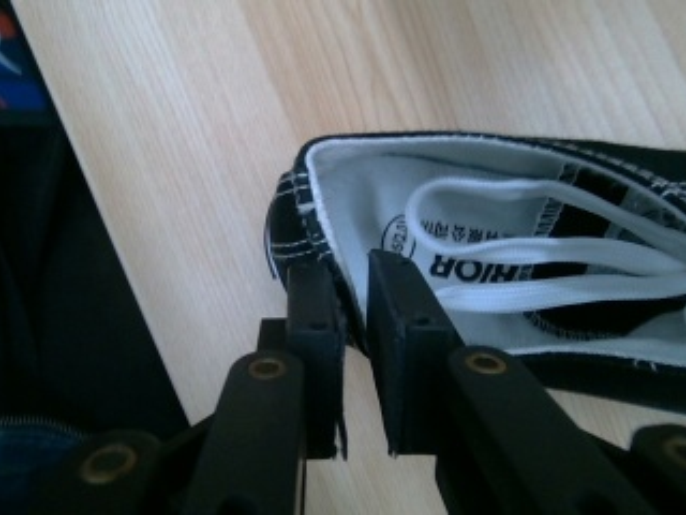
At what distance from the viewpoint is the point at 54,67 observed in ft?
0.570

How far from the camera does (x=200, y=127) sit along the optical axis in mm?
174

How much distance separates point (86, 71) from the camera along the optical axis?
0.174 metres

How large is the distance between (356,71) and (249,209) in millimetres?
64

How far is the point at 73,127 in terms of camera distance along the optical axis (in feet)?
0.575

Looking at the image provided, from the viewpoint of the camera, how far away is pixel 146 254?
17.7 centimetres

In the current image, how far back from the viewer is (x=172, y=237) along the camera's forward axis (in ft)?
0.579

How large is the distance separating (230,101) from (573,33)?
0.414 ft

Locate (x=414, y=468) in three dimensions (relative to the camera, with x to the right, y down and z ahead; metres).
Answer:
(0.027, 0.081, 0.180)

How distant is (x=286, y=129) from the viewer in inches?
6.84

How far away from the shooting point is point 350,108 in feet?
0.568

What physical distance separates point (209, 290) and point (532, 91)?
0.460ft

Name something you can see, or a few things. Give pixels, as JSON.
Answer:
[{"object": "sneaker", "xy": [541, 258]}]

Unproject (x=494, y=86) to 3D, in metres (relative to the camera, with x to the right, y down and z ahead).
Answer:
(0.054, -0.062, 0.172)
